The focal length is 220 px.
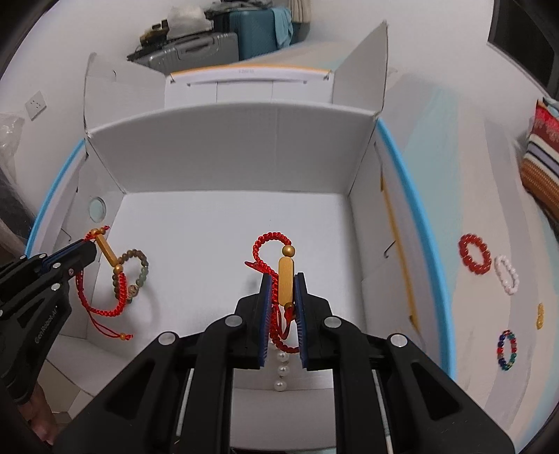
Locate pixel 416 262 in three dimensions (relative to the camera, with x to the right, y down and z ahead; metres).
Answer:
(0.081, 0.021, 0.114)

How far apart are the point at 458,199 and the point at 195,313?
1.453ft

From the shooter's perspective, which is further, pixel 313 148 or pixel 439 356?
pixel 313 148

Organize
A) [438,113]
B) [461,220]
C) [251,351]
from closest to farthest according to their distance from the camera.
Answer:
1. [251,351]
2. [461,220]
3. [438,113]

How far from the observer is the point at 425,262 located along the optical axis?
10.5 cm

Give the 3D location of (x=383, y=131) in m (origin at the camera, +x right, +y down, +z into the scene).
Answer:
(0.086, -0.084, 0.160)

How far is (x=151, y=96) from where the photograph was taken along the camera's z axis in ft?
0.95

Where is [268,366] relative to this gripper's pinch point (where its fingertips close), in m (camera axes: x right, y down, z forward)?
(-0.016, 0.089, 0.035)

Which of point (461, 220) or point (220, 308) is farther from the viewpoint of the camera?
point (461, 220)

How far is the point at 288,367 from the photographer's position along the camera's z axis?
0.16 metres

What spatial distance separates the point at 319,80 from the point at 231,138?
0.889 ft

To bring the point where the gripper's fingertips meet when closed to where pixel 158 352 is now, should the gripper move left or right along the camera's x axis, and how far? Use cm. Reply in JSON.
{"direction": "left", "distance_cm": 4.5}

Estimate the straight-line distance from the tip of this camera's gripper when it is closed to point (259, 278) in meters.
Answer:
0.09

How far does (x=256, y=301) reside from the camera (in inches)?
3.69

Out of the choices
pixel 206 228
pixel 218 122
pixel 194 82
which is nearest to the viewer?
pixel 218 122

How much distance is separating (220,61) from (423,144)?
835 mm

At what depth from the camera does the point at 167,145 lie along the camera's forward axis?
198 mm

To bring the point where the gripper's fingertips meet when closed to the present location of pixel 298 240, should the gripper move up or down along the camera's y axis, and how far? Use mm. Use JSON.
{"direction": "up", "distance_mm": 23}

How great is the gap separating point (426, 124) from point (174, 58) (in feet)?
2.82

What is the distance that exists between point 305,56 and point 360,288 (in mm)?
943

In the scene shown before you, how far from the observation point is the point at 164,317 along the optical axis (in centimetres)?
18.1

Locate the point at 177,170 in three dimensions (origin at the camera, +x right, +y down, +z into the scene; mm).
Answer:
(-131, -70, 231)

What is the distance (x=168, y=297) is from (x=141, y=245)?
8.0 cm

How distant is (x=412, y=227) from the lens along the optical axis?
121mm

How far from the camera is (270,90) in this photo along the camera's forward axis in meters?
0.35

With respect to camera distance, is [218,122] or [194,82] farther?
[194,82]

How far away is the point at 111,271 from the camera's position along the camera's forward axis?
0.20 metres
